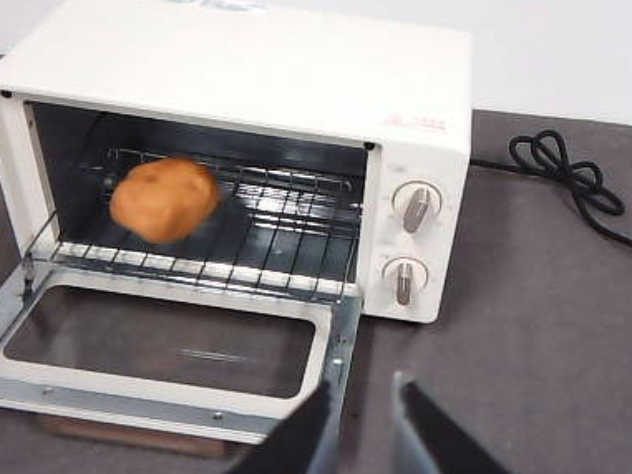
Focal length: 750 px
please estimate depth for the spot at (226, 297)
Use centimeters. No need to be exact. 65 cm
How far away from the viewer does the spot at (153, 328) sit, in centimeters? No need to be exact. 65 cm
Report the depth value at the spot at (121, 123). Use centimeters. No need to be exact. 73 cm
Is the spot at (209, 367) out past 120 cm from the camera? no
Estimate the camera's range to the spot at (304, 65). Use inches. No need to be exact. 24 in
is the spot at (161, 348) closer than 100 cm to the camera yes
